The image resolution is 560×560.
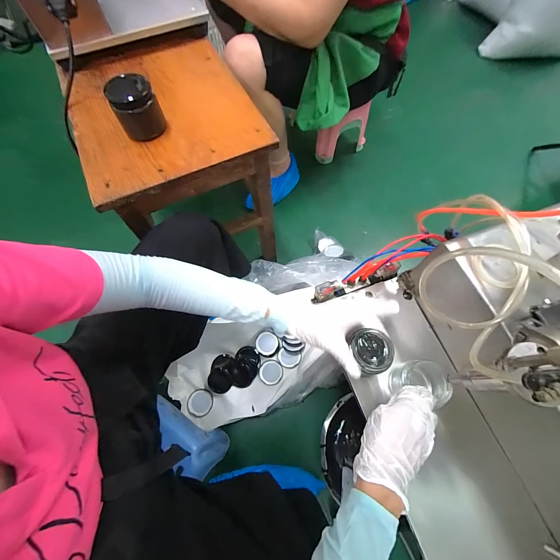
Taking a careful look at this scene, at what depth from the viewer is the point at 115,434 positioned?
0.34 m

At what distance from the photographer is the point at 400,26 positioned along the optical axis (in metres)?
0.66

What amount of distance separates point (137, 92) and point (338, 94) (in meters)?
0.53

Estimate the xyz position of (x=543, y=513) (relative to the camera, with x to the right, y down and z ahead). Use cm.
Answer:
(36.0, 31.9, 36.4)

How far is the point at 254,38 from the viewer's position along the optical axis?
59.0cm

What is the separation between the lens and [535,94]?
3.842ft

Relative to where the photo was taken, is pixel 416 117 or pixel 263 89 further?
pixel 416 117

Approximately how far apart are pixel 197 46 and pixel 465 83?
1306 mm

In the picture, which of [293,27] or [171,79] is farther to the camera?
[293,27]

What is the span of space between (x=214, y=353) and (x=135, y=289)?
44.1 cm

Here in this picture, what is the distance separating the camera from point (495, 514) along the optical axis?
449 millimetres

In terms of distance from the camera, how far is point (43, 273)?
226mm

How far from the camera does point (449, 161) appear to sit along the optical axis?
111.7cm

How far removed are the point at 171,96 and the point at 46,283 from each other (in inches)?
16.37

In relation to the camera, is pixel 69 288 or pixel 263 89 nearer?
pixel 69 288

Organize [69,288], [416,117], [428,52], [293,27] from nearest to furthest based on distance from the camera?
1. [69,288]
2. [293,27]
3. [416,117]
4. [428,52]

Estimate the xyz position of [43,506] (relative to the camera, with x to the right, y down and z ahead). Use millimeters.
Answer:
(-170, 162, 191)

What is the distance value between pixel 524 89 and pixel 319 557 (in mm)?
1799

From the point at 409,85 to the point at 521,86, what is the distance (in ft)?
1.79

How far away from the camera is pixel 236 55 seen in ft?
1.95

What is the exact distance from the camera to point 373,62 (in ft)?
2.18

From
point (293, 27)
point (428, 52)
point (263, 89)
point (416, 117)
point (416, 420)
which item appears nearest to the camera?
point (416, 420)

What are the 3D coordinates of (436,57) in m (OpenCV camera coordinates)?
(0.745, -1.063, 1.273)
